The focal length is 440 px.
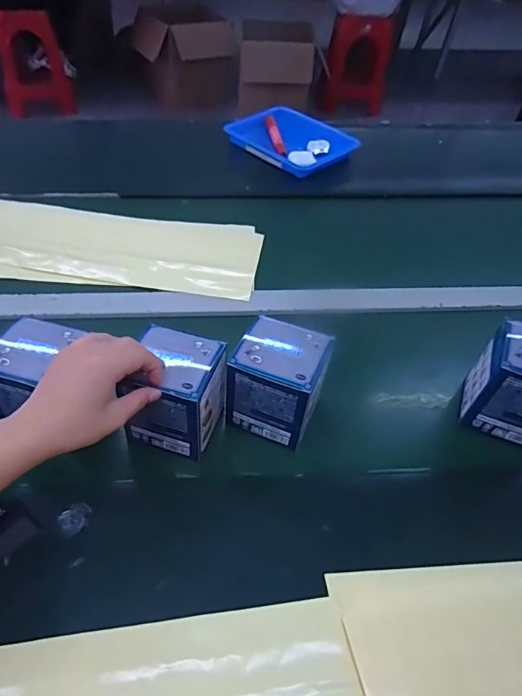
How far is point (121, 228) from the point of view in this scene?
68.2 centimetres

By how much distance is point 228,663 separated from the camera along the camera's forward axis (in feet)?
0.958

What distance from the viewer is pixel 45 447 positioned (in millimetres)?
280

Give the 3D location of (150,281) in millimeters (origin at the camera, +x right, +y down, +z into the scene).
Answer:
(-158, -87, 615)

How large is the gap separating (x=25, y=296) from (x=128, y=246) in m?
0.172

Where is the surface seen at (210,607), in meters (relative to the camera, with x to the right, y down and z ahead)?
(-0.041, 0.206, 0.318)

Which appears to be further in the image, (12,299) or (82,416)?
(12,299)

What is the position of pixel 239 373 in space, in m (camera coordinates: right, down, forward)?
(-0.023, 0.026, 0.407)

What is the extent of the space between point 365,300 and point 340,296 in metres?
0.033

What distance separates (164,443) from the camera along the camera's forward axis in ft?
1.367

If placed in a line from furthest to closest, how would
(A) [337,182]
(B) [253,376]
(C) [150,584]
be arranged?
(A) [337,182]
(B) [253,376]
(C) [150,584]

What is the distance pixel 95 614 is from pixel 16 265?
0.498m

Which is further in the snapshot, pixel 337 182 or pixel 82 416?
pixel 337 182

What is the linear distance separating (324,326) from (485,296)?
224 millimetres

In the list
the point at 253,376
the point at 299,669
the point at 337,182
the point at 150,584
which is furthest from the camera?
the point at 337,182

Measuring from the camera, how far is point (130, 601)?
318 mm

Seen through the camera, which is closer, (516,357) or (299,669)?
(299,669)

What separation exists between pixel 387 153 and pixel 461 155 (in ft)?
0.511

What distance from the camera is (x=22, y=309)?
0.558 metres

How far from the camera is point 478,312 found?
63.4 centimetres

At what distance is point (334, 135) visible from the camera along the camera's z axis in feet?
3.105

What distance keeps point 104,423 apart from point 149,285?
1.087ft

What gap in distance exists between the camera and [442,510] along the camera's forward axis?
55.1 cm
